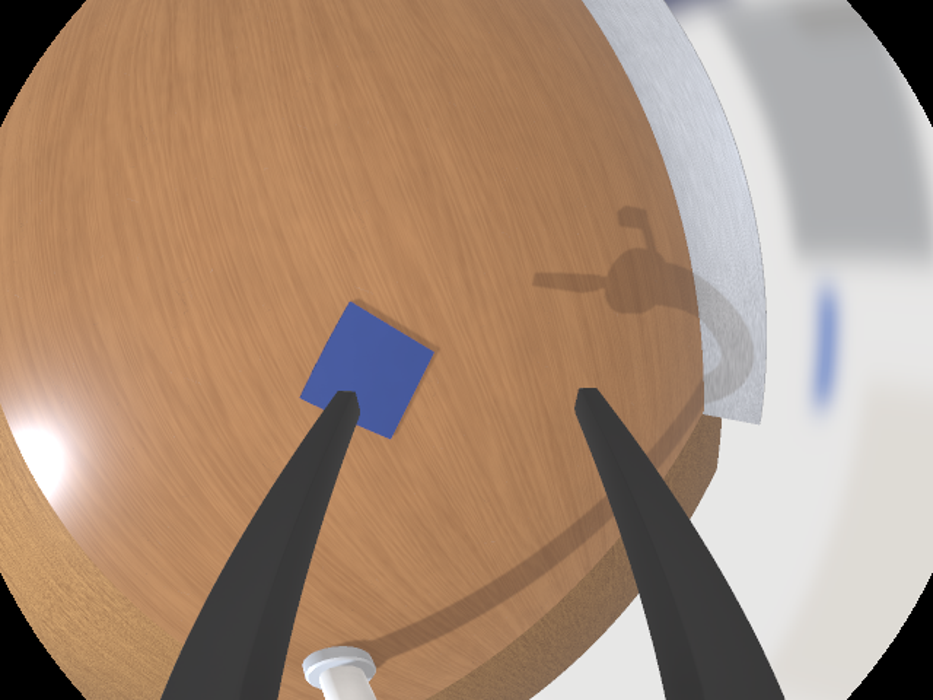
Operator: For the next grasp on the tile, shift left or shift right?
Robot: Left
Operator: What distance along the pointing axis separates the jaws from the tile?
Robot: 118 millimeters
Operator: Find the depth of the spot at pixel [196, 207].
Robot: 164 millimeters
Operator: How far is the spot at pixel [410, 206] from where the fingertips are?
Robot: 207 millimeters
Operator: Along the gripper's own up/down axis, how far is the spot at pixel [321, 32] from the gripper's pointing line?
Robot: 259 millimeters up
